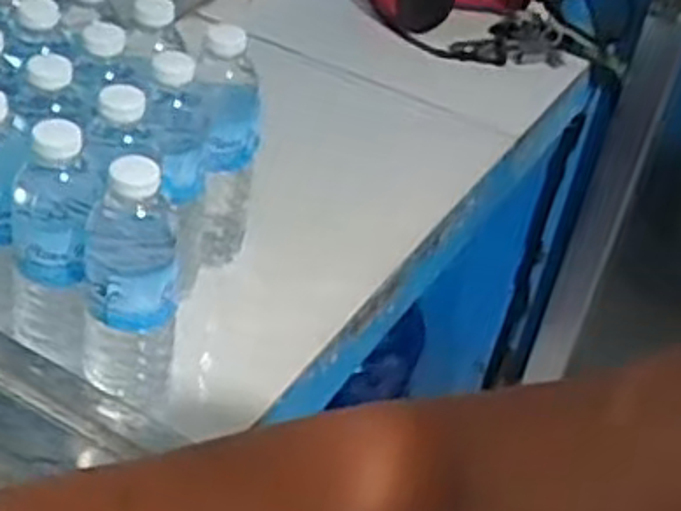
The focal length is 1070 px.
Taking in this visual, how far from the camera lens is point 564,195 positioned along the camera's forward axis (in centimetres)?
143.6

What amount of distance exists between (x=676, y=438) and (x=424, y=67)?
91.0 centimetres

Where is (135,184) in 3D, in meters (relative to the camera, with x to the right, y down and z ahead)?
(-0.122, -0.042, 0.626)

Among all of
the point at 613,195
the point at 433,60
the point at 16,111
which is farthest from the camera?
the point at 613,195

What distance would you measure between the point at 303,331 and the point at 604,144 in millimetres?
677

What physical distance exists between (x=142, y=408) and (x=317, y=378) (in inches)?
7.07

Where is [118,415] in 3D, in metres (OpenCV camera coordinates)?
(-0.146, 0.105, 0.692)

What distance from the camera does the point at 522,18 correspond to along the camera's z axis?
4.202 ft

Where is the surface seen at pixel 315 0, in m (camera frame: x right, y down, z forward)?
(-0.031, -0.313, 1.316)

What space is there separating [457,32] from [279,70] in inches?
9.36

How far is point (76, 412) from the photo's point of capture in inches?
27.23

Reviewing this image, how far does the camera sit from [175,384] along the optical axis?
76.5cm

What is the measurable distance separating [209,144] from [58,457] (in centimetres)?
26.1

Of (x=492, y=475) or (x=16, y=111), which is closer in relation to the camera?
(x=492, y=475)

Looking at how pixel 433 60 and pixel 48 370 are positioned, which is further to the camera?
pixel 433 60

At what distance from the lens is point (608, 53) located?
4.258ft

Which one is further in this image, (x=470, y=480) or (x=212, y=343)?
(x=212, y=343)

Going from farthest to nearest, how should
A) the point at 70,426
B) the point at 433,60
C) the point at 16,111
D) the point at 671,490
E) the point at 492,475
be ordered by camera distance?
the point at 433,60 → the point at 16,111 → the point at 70,426 → the point at 492,475 → the point at 671,490

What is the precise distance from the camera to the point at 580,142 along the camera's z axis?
1371 millimetres

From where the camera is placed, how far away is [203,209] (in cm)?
82.6

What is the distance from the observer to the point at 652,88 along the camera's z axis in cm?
132.8

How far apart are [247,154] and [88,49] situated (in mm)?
152

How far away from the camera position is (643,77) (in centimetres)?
130.3
